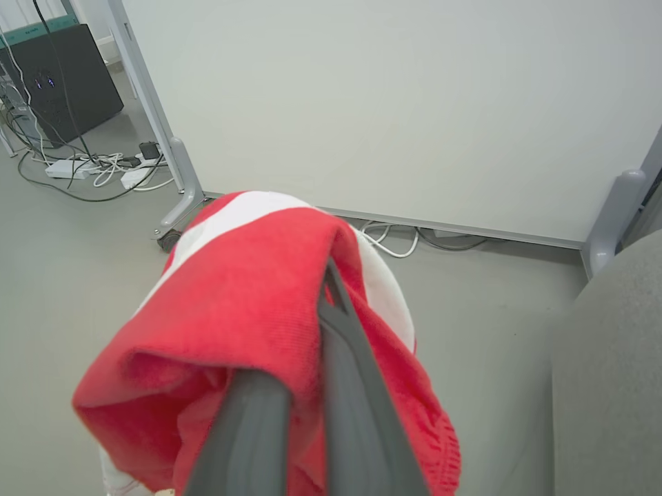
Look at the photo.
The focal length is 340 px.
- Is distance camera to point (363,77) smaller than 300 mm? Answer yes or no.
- No.
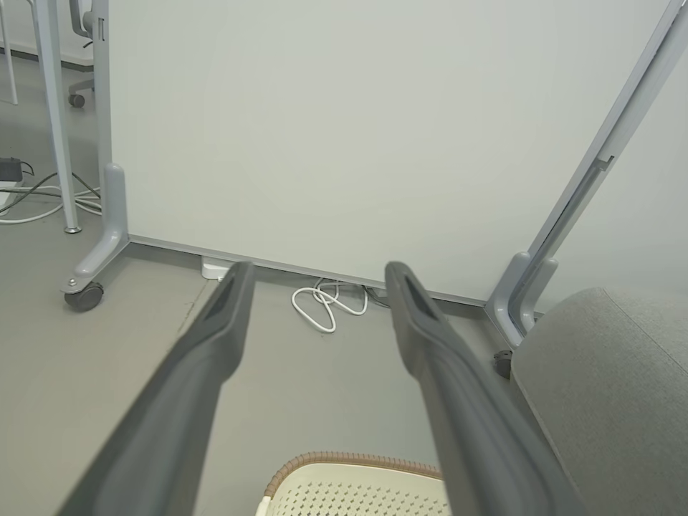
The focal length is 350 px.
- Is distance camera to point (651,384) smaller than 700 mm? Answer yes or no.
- Yes.
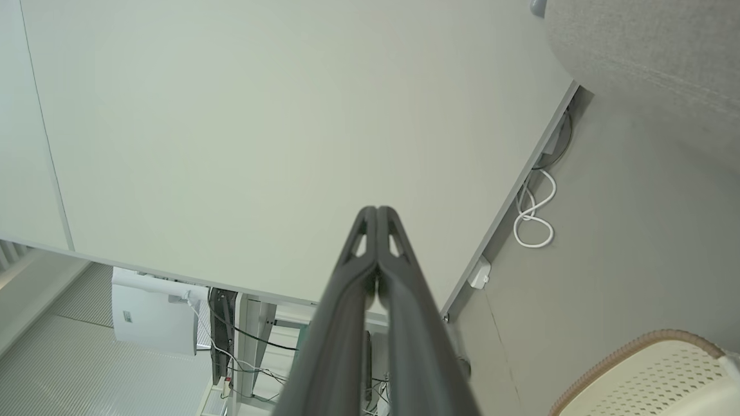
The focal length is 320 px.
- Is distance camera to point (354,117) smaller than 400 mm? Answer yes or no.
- No.
